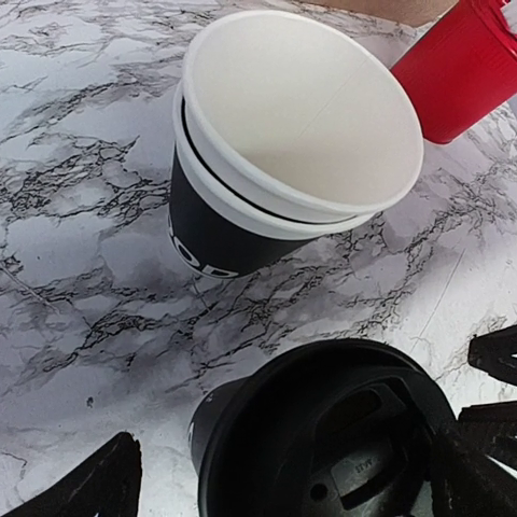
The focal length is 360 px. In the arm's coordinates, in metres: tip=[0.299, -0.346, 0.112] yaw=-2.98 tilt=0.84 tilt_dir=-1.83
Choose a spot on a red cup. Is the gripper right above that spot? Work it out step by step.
Red cup: pixel (469, 65)
Spot straight below the gripper: (283, 454)
Offset right in the picture ≈ 0.187 m
Offset up in the picture ≈ 0.266 m
Picture right, in the arm's axes = (cos(yaw), sin(yaw)) = (cos(-2.98), sin(-2.98)) = (-0.987, -0.161)
Picture up, in the arm's axes = (-sin(yaw), cos(yaw)) = (0.161, -0.987)
Move = offset right × picture right + offset up × picture up = 0.187 × (-0.987, -0.161) + 0.266 × (0.161, -0.987) = (-0.142, -0.293) m
Goal = tip + move = (0.299, -0.346) + (-0.142, -0.293) = (0.157, -0.639) m
Distance to move = √((-0.142)² + (-0.293)²) = 0.326 m
Lined up (within 0.02 m)? 0.326 ≥ 0.02, so no
